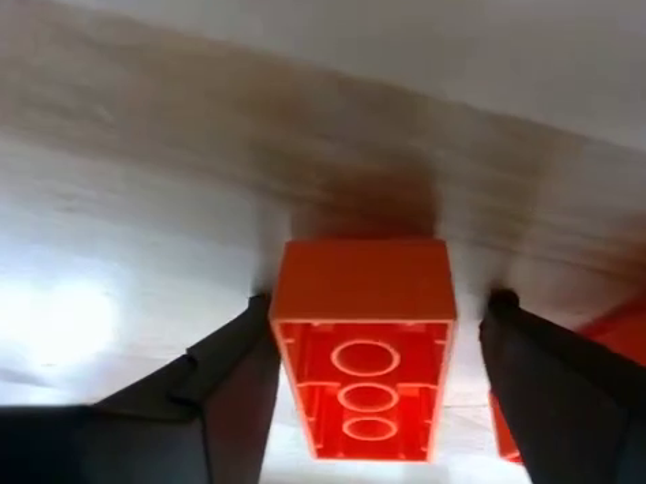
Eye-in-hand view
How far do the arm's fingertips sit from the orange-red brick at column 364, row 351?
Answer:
Roughly 2.2 centimeters
